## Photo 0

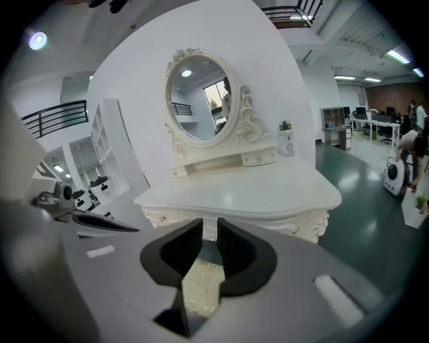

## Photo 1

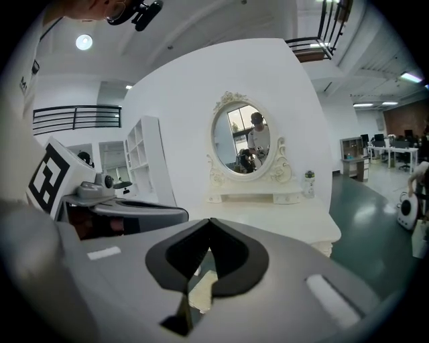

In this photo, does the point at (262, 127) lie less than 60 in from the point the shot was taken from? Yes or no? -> yes
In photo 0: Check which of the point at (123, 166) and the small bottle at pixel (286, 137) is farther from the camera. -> Seen from the camera, of the point at (123, 166) and the small bottle at pixel (286, 137) the further one is the point at (123, 166).
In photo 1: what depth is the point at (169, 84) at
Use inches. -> The point at (169, 84) appears at a camera distance of 41.3 in.
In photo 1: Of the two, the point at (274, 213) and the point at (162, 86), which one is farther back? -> When the point at (274, 213) and the point at (162, 86) are compared by camera distance, the farther is the point at (162, 86).
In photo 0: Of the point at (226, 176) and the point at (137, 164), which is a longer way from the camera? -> Between the point at (137, 164) and the point at (226, 176), the one that lies farther from the camera is the point at (137, 164).
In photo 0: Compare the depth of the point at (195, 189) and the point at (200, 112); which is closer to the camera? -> Between the point at (195, 189) and the point at (200, 112), the lens is nearest to the point at (195, 189).
